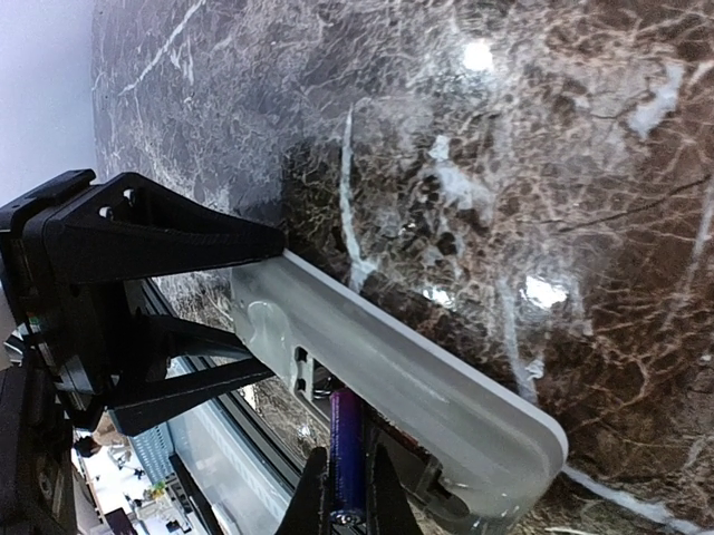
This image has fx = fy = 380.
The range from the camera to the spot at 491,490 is 73 mm.
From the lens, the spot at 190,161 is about 196 mm away.
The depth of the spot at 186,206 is 136 mm.
